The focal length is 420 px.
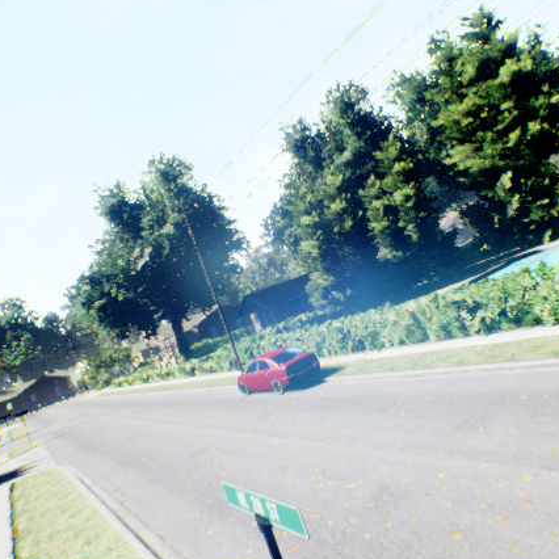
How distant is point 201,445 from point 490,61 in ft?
152

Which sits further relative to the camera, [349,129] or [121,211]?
[349,129]

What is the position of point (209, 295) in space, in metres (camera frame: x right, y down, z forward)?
(-7.51, 1.81, 44.91)

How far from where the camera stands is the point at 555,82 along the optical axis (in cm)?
4136

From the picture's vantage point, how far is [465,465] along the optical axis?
6908 mm

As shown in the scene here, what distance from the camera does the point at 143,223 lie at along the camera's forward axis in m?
48.1

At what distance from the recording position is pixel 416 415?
9.80m

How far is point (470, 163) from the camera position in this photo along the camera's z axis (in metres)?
43.2

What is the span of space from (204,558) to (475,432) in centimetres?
534

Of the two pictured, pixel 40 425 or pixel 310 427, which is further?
pixel 40 425

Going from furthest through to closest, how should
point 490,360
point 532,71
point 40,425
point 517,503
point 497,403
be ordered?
1. point 40,425
2. point 532,71
3. point 490,360
4. point 497,403
5. point 517,503

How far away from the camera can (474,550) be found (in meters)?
4.99

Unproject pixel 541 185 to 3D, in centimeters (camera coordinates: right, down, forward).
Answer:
(2548, -908, 4097)

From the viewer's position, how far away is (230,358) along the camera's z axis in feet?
99.6

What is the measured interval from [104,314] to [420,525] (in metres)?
45.8

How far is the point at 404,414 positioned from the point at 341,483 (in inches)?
119

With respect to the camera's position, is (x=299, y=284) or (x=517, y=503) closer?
(x=517, y=503)

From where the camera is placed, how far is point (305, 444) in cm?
1057

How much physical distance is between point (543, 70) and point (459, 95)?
822 cm

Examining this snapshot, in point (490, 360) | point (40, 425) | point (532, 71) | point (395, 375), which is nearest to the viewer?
point (490, 360)

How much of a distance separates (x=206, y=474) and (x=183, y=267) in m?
37.1

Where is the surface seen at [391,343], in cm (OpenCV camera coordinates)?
(497, 284, 1861)

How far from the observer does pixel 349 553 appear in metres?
5.78
